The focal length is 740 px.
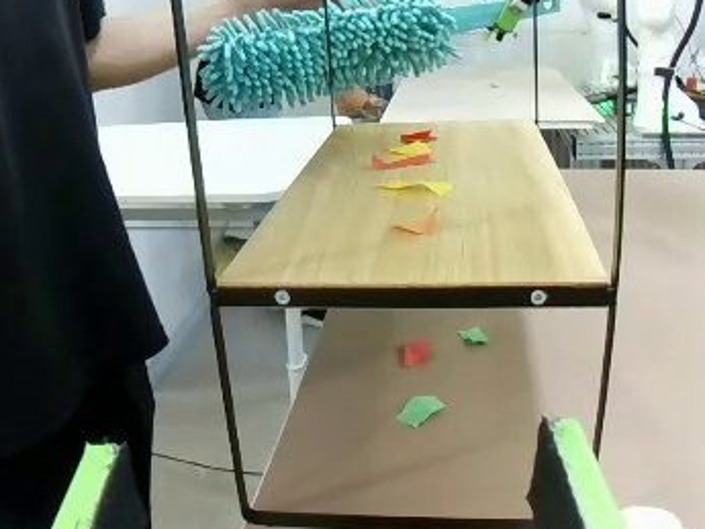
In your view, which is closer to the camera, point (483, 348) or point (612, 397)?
point (612, 397)

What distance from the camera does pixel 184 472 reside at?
1855mm

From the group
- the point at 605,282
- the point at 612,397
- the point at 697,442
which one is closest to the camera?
the point at 605,282

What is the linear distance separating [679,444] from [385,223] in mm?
260

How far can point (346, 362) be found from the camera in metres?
0.614

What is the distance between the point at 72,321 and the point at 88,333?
0.100ft

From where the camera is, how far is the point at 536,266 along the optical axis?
37.2cm

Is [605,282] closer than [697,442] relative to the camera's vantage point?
Yes

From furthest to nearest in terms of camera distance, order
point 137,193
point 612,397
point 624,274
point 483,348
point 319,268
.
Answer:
point 137,193 → point 624,274 → point 483,348 → point 612,397 → point 319,268

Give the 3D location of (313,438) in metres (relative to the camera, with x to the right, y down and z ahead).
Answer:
(-0.026, 0.124, 0.517)

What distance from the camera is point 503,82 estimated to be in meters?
2.192

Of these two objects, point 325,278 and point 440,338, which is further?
point 440,338

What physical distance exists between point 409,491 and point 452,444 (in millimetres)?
58

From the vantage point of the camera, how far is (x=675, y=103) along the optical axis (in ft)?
6.543

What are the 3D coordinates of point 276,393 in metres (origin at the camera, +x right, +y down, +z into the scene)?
(-0.223, 0.389, 2.198)

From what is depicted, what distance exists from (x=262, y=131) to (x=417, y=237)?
45.42 inches

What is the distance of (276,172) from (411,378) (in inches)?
27.41

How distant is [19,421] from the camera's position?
1.722 ft

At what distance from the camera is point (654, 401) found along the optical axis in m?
0.529

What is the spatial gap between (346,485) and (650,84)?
180.1 cm

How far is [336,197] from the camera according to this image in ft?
1.647

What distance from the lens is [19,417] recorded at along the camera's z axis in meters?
0.524

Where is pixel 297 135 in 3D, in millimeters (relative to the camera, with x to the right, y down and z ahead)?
(-109, -259, 1472)
